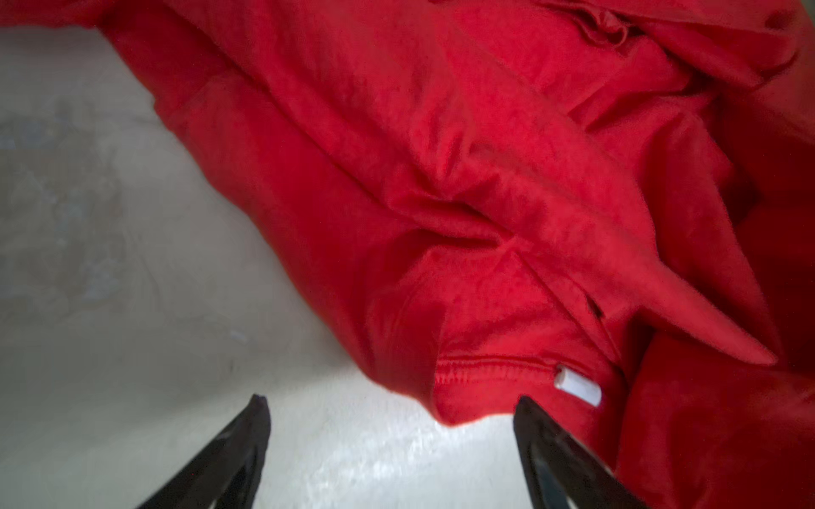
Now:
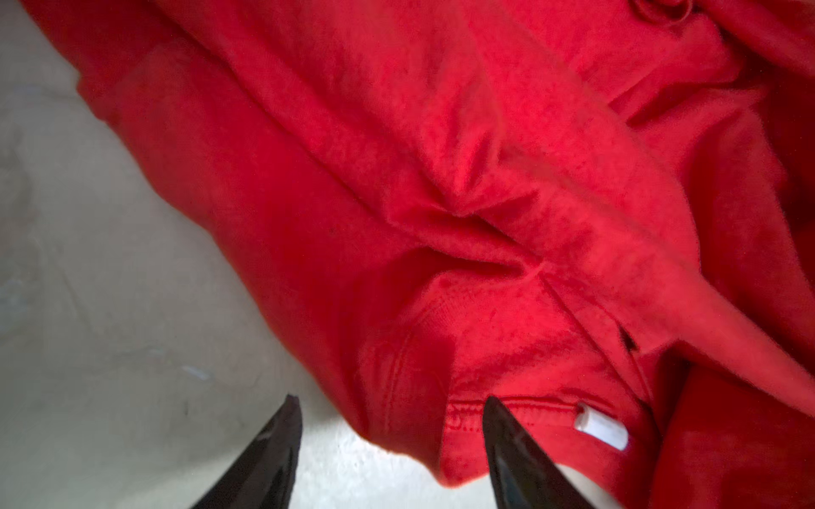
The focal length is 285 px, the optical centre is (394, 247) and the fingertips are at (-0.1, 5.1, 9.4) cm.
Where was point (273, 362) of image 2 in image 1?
[300, 326]
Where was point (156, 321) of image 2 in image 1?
[211, 293]
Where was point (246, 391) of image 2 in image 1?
[279, 349]
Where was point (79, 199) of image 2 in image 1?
[155, 197]
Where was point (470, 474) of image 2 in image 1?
[461, 418]
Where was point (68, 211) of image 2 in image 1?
[147, 206]
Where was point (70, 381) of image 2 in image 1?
[145, 341]
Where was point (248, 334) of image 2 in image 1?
[281, 303]
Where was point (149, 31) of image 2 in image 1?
[208, 64]
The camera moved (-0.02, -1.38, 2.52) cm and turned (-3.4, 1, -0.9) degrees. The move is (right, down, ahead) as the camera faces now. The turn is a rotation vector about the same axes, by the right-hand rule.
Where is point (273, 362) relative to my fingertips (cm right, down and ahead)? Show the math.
Same point in image 1: (300, 326)
Lens distortion: small
Corrected for the turn = (300, 326) rotated by (3.4, -1, 0.9) degrees = (295, 307)
Shift in y = 307 - 362 = -55 px
Pixels from centre = 307 - 247 = 60 px
Depth = (focal length · move down - pixels from centre · move ahead) / shift = (285 · (-1.38) - 60 · 2.52) / (-55) = (-393.3 - 151.2) / (-55) = -544.5 / (-55) = 9.9 cm
Right of the camera ≈ -4.2 cm
Down from the camera ≈ 3.7 cm
From the fingertips = (right, down, depth) - fingertips = (-4.2, 3.7, 9.9) - (-0.1, 5.1, 9.4) = (-4.1, -1.4, 0.5) cm
Between the fingers? maybe
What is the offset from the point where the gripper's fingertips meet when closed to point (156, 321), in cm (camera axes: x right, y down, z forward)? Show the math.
Same point in image 1: (211, 293)
Lens distortion: small
Corrected for the turn = (211, 293) rotated by (3.4, -1, 0.9) degrees = (205, 273)
Shift in x = 205 - 156 = 49 px
Pixels from centre = 205 - 394 = -189 px
Depth = (focal length · move right - pixels from centre · move ahead) / shift = (285 · (-0.02) - (-189) · 2.52) / 49 = (-5.7 - (-476.28)) / 49 = 470.58 / 49 = 9.6 cm
Right of the camera = (x - centre x) · depth / focal length = (156 - 394) · 9.6 / 285 = -8.0 cm
Down from the camera = (y - centre y) · depth / focal length = (321 - 247) · 9.6 / 285 = 2.5 cm
From the fingertips = (right, down, depth) - fingertips = (-8.0, 2.5, 9.6) - (-0.1, 5.1, 9.4) = (-7.9, -2.6, 0.2) cm
Between the fingers? no
